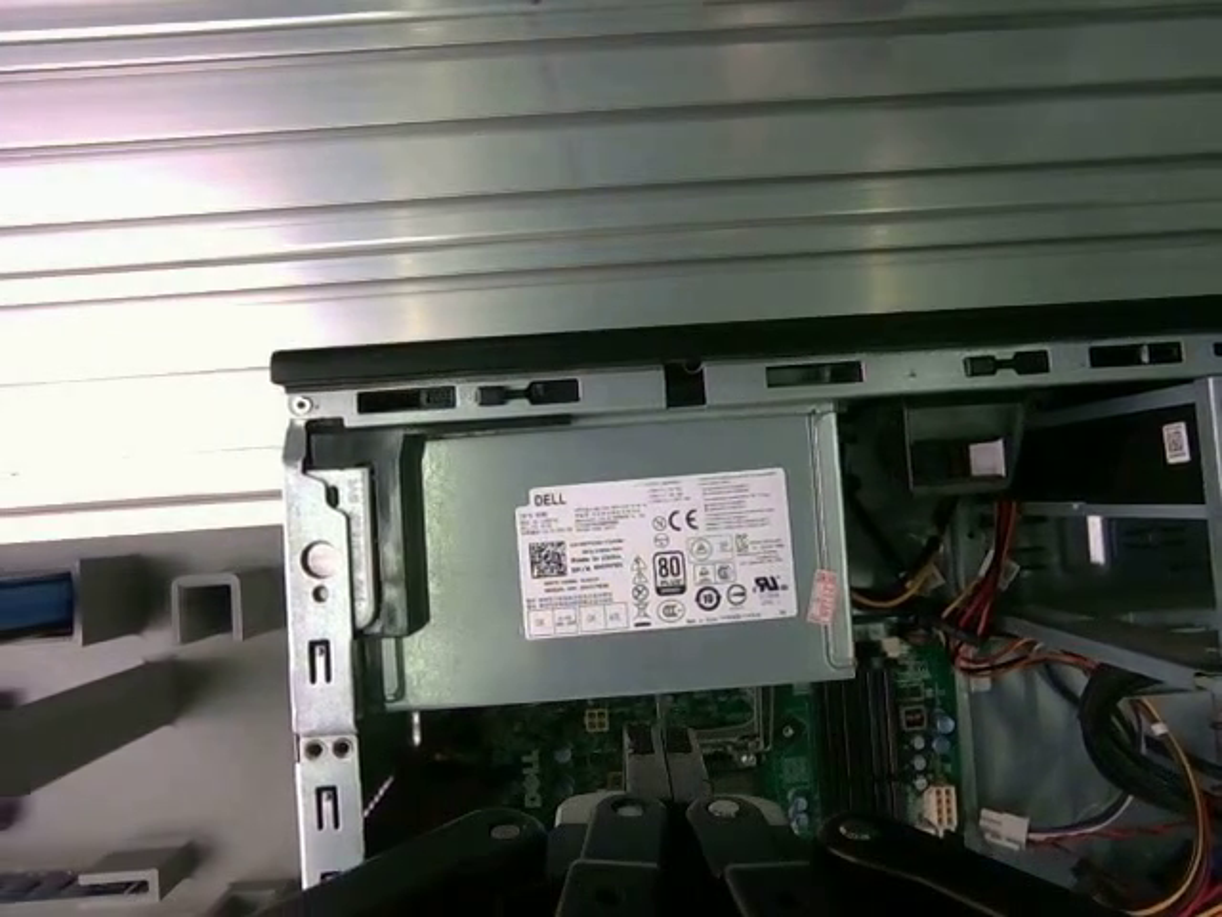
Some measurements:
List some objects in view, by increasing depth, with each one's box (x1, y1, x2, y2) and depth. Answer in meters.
1. silver power supply unit: [290, 367, 853, 709], 0.215 m
2. metal drive bay: [516, 468, 798, 640], 0.215 m
3. green circuit board: [426, 644, 960, 835], 0.348 m
4. white cable connector: [980, 808, 1029, 852], 0.352 m

